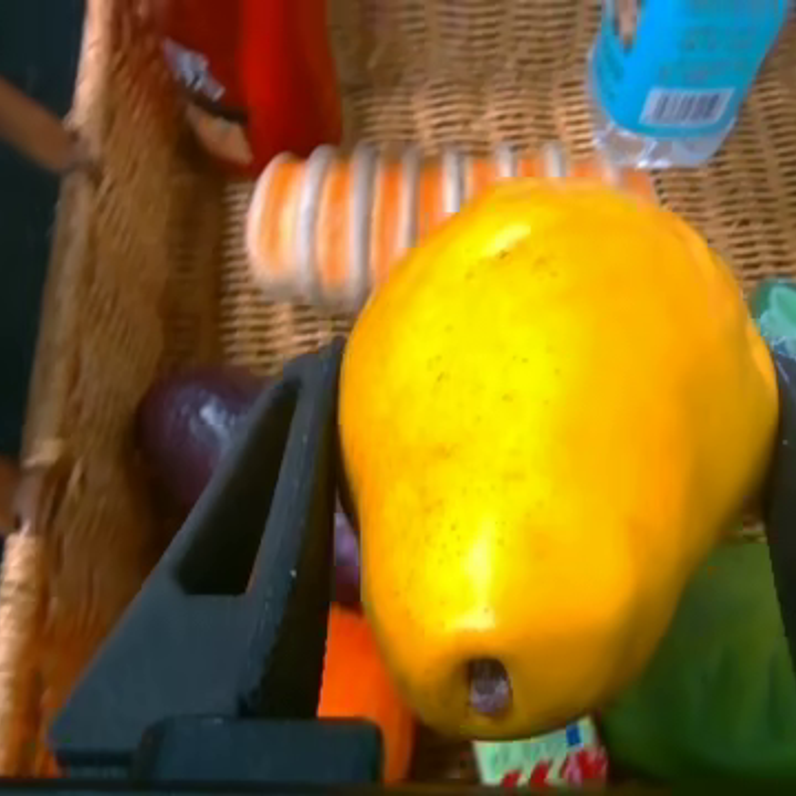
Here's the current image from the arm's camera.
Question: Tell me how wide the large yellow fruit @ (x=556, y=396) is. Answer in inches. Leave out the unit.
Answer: 2.3

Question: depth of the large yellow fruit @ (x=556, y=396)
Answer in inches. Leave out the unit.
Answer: 3.4

